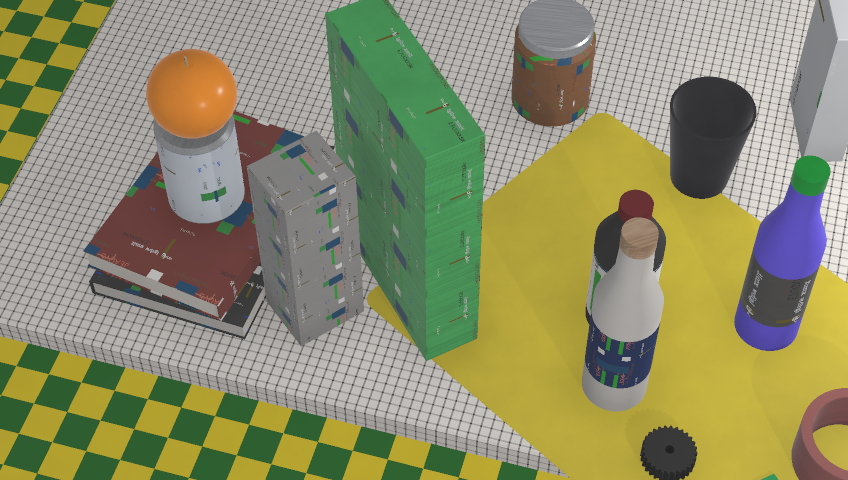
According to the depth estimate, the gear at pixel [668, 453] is 140 cm from the camera.
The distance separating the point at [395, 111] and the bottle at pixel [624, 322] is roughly 26 cm.
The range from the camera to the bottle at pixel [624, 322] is 134 cm.
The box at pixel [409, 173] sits 130 cm from the camera.
